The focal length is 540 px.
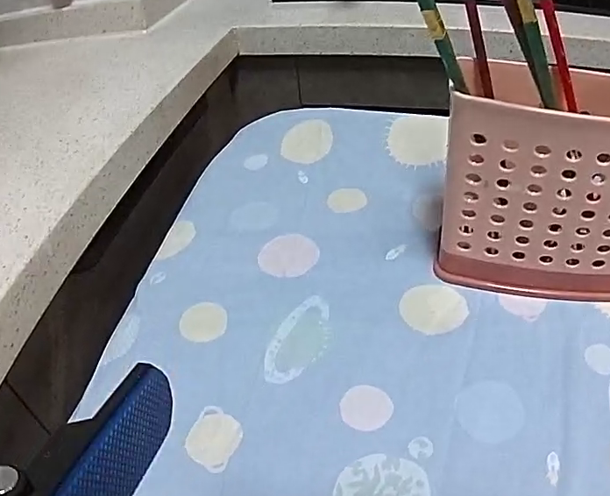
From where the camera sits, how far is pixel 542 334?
32.7 centimetres

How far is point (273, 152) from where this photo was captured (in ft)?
1.679

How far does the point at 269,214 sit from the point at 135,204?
0.129 metres

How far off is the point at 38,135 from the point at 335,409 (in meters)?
0.390

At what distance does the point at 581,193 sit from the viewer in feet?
0.953

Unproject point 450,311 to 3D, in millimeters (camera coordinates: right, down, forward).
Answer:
(96, 43, 351)

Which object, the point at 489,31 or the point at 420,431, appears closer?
the point at 420,431

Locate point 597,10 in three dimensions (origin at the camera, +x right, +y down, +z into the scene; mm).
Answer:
(404, -334, 622)

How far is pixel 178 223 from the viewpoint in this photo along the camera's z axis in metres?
0.452

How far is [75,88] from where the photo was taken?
560mm

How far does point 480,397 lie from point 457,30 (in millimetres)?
463

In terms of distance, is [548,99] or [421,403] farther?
[421,403]

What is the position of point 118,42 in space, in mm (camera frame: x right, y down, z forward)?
(-258, -267, 659)

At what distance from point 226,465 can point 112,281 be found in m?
0.220

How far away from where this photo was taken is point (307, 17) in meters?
0.653

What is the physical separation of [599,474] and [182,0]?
80.6 centimetres

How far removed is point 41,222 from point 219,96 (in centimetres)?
33.8

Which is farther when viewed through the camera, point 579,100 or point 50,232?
point 50,232

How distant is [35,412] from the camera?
36.8cm

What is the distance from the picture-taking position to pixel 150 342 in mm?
353

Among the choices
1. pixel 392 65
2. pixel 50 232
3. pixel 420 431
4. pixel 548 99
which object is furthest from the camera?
pixel 392 65

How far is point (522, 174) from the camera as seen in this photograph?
297 mm

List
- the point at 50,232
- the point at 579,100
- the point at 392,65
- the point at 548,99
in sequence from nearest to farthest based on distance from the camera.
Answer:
the point at 548,99 < the point at 579,100 < the point at 50,232 < the point at 392,65
